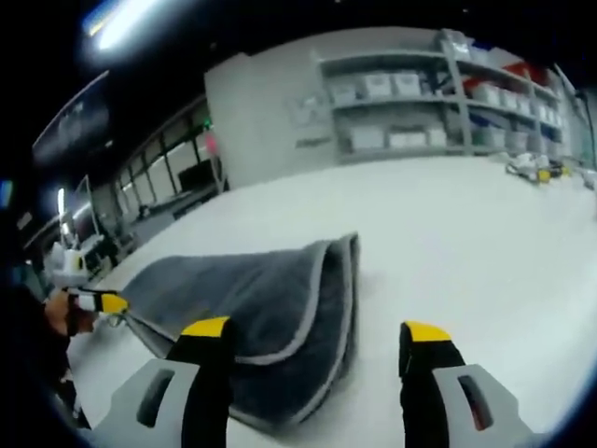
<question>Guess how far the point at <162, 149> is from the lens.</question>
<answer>3.25 meters</answer>
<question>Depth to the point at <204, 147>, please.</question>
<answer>3.24 meters</answer>
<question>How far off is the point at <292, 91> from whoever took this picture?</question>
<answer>2.17 meters</answer>
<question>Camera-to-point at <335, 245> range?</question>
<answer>0.18 meters</answer>
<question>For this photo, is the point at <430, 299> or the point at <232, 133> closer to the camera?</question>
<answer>the point at <430, 299></answer>
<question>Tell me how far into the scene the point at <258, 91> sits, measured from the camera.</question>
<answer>2.17 meters</answer>
